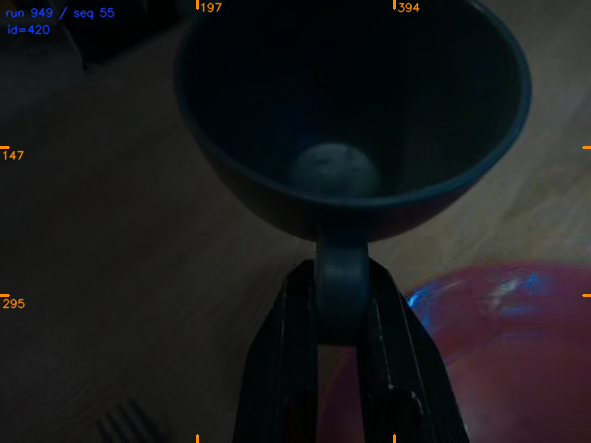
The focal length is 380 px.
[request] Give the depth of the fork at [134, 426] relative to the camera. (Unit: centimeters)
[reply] 17.5 centimetres.
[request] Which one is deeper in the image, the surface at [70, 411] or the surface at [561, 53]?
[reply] The surface at [561, 53].
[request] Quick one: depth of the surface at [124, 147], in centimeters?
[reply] 28.2 centimetres.
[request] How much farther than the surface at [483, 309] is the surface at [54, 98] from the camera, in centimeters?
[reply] 12.8 centimetres.
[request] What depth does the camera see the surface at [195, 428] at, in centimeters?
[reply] 17.6 centimetres.
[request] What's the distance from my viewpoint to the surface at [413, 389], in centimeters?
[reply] 6.5 centimetres.
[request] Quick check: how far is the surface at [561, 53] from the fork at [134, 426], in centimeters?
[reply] 41.8 centimetres.
